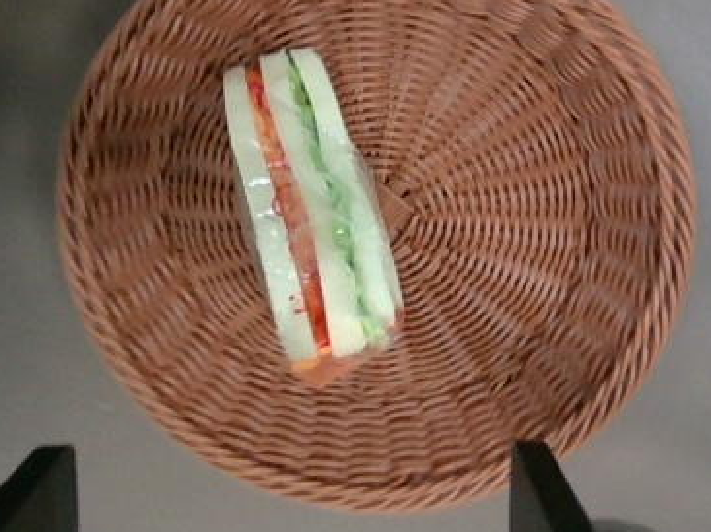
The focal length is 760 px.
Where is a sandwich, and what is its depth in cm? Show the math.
Location: (319, 233)
Edges: (253, 230), (375, 200)
Apparent span = √((375 - 253)² + (230 - 200)²) = 126 px
Real span ≈ 5.1 cm
Distance = focal length · real span / apparent span = 760 · 5.1 / 126 = 30.8 cm
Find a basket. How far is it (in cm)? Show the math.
Location: (513, 121)
Edges: (59, 206), (692, 206)
Apparent span = 692 - 59 = 633 px
Real span ≈ 28.6 cm
Distance = focal length · real span / apparent span = 760 · 28.6 / 633 = 34.3 cm
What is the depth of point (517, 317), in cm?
39.4
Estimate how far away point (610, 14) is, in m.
0.32
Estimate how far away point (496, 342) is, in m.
0.40
